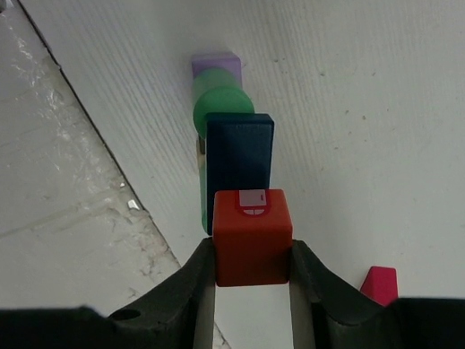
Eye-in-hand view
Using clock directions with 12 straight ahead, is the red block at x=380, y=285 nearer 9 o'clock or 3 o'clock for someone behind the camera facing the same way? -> 3 o'clock
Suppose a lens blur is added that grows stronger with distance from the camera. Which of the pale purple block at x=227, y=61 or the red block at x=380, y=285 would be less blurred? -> the pale purple block
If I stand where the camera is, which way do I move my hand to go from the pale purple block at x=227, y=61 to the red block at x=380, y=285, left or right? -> right
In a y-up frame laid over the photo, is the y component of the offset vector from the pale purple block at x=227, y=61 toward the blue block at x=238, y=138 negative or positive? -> negative
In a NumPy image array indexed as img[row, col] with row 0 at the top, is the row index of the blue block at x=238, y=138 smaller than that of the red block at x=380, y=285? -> yes
